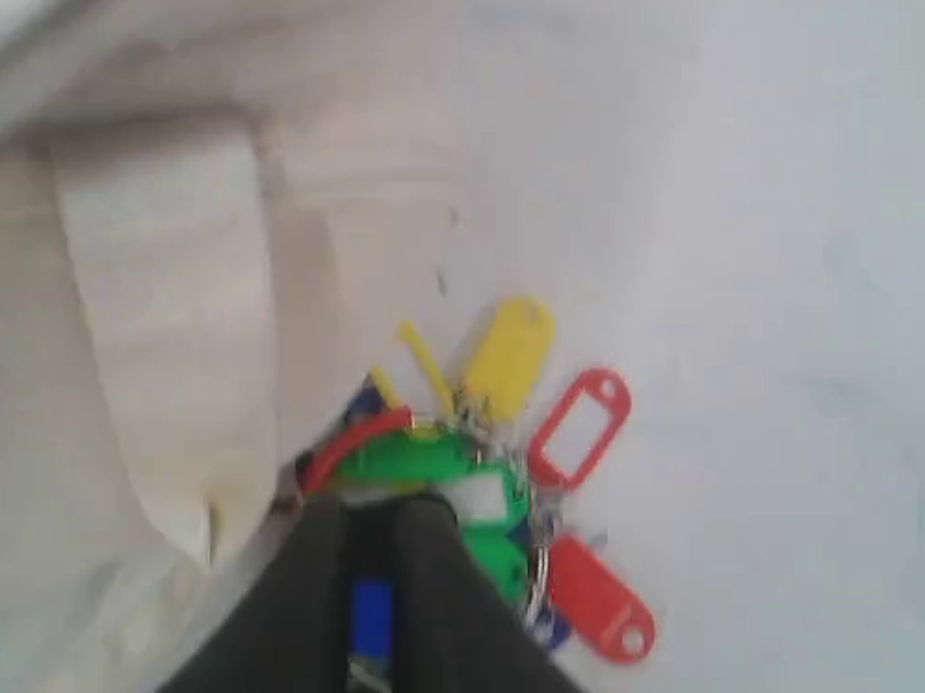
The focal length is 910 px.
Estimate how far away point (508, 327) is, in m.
0.343
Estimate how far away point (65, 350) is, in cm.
22.3
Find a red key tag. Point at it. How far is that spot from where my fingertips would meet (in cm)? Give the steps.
Where the fingertips would meet: at (371, 570), depth: about 12.0 cm
Red key tag: at (582, 426), depth: about 33.8 cm
Forward = object depth - fingertip depth = 33.8 - 12.0 = 21.8 cm
Right of the fingertips: about 7.7 cm
Down from the fingertips: about 0.5 cm
Straight-line distance = sqrt(forward^2 + right^2 + down^2) = sqrt(21.8^2 + 7.7^2 + 0.5^2) = 23.1 cm
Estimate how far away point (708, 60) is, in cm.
37.9
